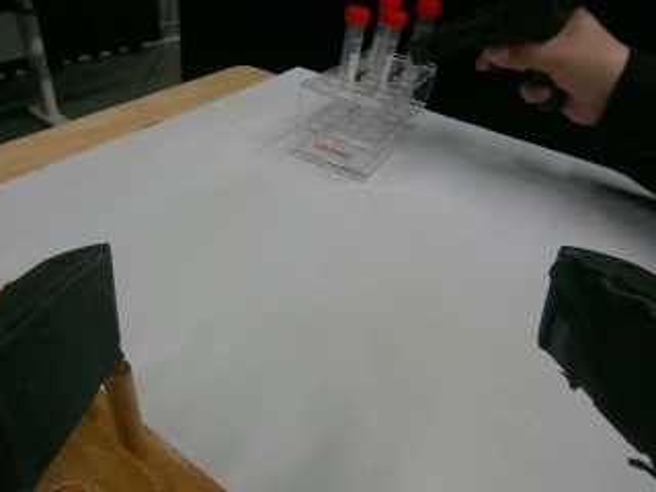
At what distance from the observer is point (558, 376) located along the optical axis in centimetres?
27.7

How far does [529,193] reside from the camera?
1.478ft

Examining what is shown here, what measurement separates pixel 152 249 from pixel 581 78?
37.3 cm

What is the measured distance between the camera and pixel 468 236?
1.238 ft

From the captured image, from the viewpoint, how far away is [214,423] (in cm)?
21.5

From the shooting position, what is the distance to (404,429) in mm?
232

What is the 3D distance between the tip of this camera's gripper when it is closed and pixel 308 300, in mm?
180

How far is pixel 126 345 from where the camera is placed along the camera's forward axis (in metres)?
0.239

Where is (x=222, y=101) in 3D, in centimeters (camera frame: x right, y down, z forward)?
(-12.5, -17.0, 51.4)

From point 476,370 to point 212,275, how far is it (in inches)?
6.86

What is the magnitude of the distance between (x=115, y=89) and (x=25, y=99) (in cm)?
37.5

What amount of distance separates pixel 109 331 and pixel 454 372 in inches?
8.83

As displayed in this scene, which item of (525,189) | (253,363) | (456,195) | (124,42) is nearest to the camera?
(253,363)

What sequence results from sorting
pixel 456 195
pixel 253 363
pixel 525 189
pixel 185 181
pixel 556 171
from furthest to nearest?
pixel 556 171
pixel 525 189
pixel 456 195
pixel 185 181
pixel 253 363

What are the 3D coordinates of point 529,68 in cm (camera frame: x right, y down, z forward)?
(17.5, -15.5, 40.6)

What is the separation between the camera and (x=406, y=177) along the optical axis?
1.443 feet

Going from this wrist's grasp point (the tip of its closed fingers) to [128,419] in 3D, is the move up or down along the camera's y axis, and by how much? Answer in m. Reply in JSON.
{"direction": "down", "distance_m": 0.057}

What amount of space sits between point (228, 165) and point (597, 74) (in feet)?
1.050

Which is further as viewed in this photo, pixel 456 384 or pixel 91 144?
pixel 91 144

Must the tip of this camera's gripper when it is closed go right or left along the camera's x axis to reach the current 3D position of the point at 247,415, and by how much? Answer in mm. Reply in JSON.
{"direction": "left", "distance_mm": 40}

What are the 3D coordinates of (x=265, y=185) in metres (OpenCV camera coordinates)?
(-0.056, -0.053, 0.390)

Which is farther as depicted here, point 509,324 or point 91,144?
point 91,144

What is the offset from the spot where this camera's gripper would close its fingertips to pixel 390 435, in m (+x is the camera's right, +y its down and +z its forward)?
(0.032, 0.088, 0.114)

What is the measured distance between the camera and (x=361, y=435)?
0.225 m

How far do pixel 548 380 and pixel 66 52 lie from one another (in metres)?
2.430

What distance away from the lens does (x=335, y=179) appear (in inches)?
16.40

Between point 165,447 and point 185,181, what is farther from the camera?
point 185,181
